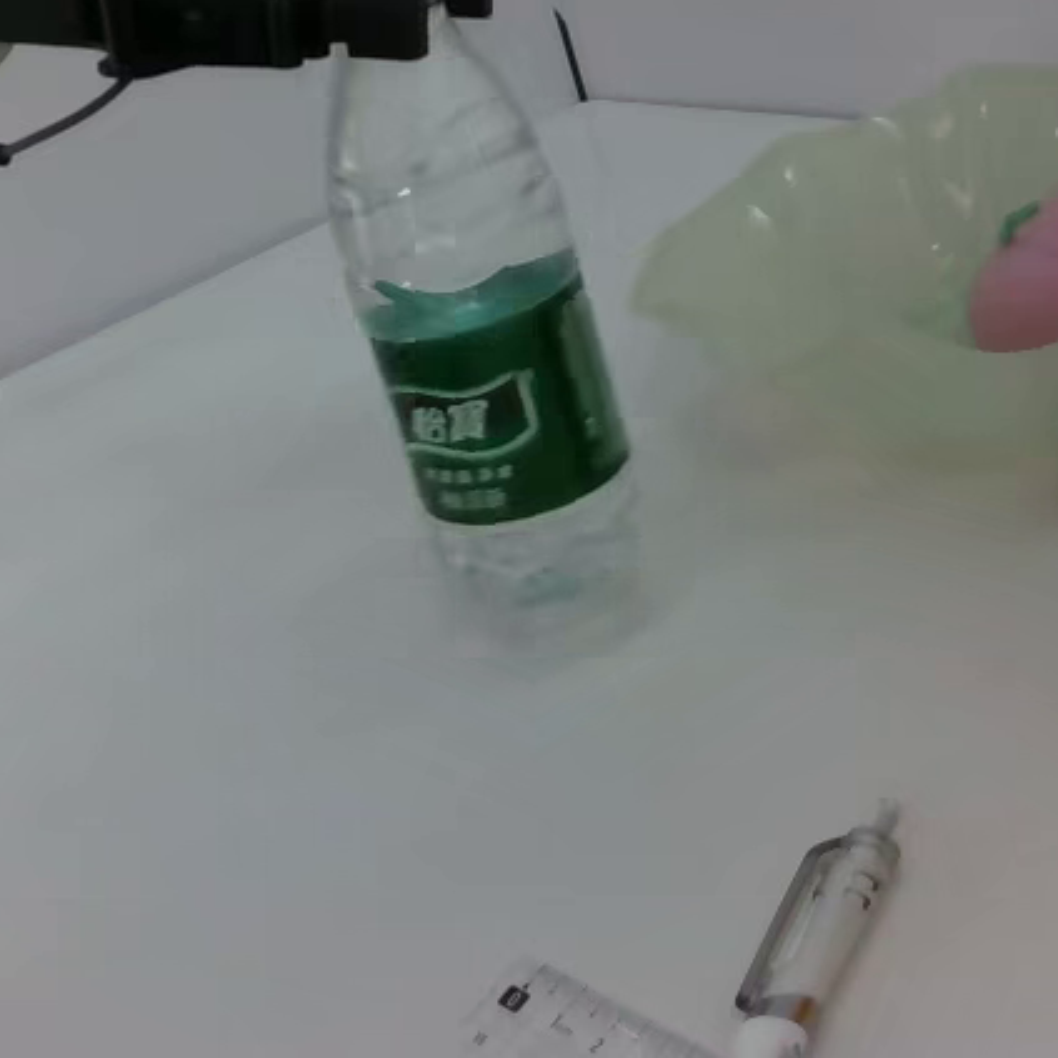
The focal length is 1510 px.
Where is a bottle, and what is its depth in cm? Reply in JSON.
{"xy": [451, 226], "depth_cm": 37.7}
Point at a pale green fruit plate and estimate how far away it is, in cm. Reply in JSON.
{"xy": [821, 276], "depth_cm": 53.0}
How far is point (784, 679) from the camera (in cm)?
38.0
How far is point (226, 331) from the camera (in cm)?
78.9
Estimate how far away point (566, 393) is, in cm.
39.4
